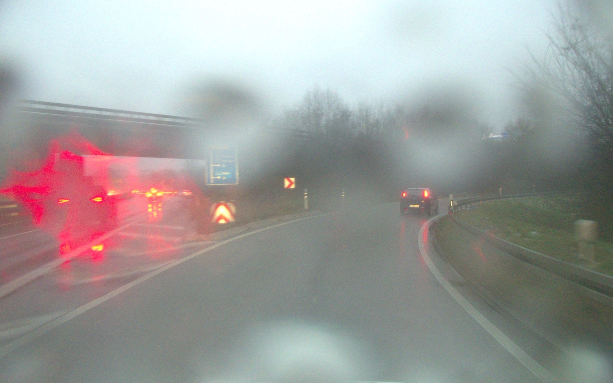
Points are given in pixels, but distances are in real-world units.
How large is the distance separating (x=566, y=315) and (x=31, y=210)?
1921cm

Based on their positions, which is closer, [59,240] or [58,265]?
[58,265]

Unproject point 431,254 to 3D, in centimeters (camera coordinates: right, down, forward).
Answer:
(299, 143, 1233)

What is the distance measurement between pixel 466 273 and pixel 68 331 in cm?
678

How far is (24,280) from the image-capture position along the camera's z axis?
8.75 metres

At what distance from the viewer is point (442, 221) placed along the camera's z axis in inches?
774

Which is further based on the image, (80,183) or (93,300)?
(80,183)

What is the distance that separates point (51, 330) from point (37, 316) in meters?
0.60

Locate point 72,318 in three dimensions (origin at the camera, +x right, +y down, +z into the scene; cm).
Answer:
(-271, 140, 602)

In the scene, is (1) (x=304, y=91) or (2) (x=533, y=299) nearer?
(2) (x=533, y=299)

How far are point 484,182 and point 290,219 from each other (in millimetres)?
10180

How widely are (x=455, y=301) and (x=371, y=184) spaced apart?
147ft

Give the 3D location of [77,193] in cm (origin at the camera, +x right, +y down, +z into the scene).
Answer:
(-922, 8, 2097)

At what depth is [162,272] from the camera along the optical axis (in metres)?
9.09

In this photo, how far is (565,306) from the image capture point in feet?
19.5

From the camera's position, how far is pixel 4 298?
7.48 m

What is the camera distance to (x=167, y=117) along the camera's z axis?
40.1m

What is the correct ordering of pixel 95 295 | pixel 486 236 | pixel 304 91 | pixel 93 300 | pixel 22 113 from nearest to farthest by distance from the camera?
1. pixel 93 300
2. pixel 95 295
3. pixel 486 236
4. pixel 304 91
5. pixel 22 113

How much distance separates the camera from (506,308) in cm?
709

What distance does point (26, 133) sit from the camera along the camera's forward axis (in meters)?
37.4

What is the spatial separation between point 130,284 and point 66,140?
36.4 metres

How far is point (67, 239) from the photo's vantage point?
20823 millimetres

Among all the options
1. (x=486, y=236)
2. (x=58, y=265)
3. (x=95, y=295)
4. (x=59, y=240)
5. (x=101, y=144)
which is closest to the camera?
(x=95, y=295)
